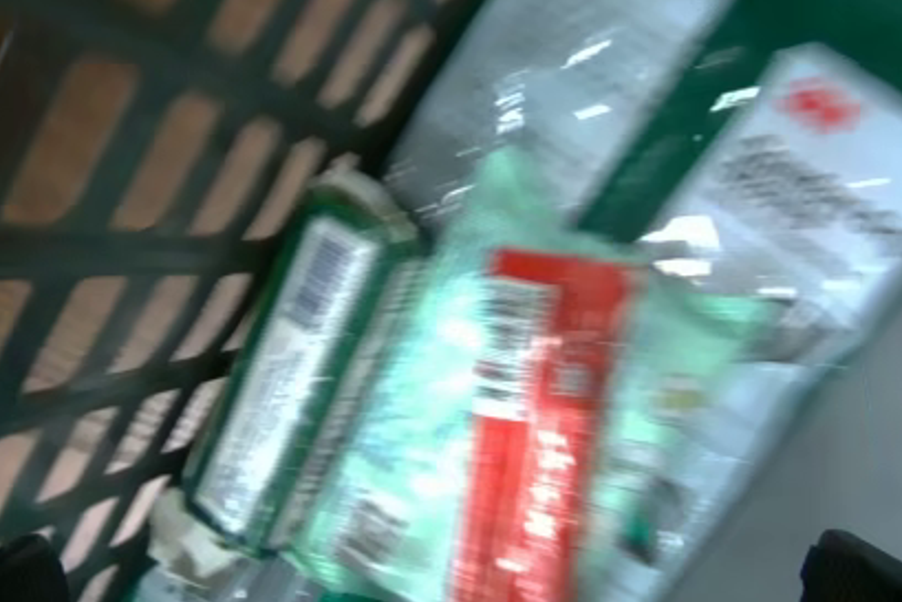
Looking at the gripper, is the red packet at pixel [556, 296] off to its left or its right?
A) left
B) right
B
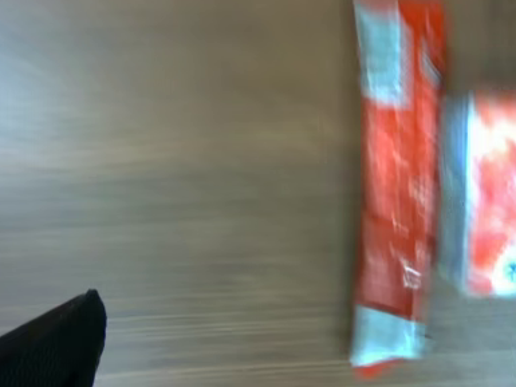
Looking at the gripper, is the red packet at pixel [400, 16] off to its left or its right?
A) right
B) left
A
